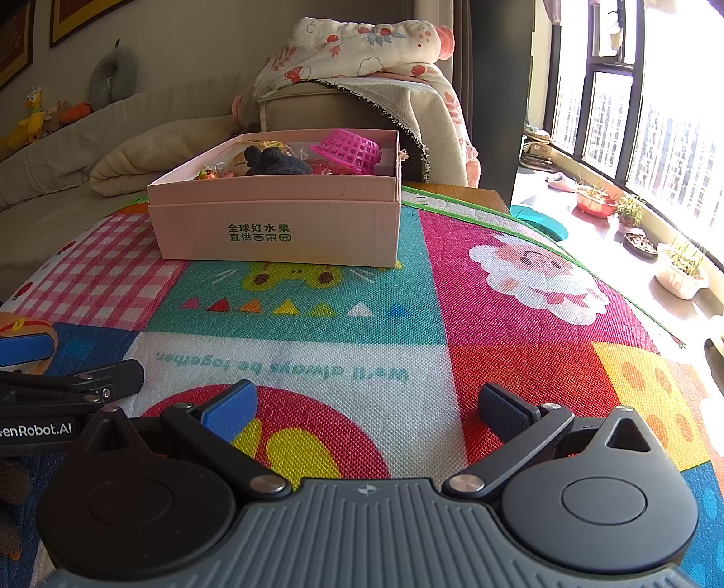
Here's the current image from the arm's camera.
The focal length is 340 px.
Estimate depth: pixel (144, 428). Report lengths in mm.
About 74 millimetres from the camera.

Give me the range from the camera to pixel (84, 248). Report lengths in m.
Its depth is about 0.275 metres.

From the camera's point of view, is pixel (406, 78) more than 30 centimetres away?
yes

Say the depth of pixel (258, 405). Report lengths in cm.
15.1 centimetres from the camera.

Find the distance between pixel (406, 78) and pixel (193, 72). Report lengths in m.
Around 1.055 metres, point to point.

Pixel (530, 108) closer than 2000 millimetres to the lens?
no

